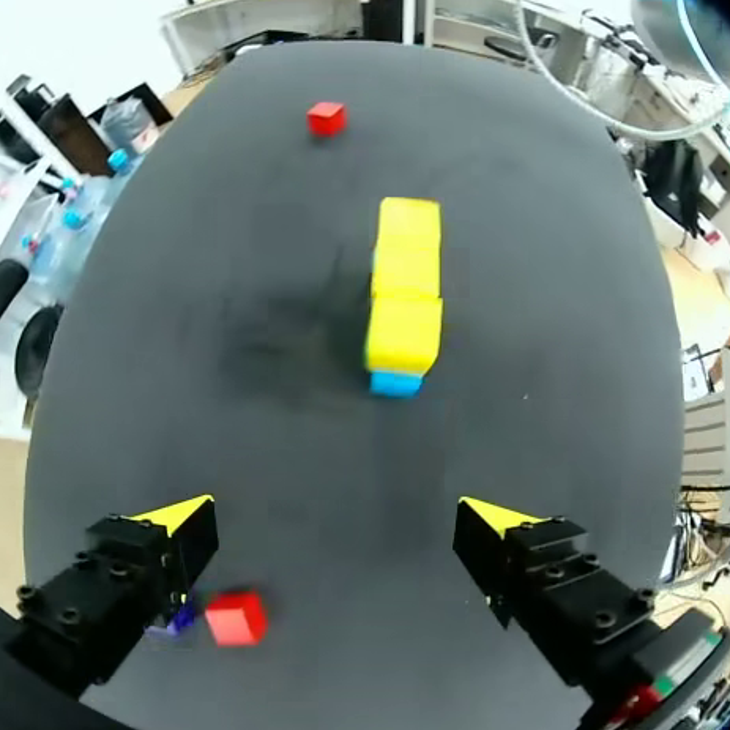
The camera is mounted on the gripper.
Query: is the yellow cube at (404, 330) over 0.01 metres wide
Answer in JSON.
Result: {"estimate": true}
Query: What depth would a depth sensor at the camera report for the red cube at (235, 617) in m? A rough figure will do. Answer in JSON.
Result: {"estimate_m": 0.17}
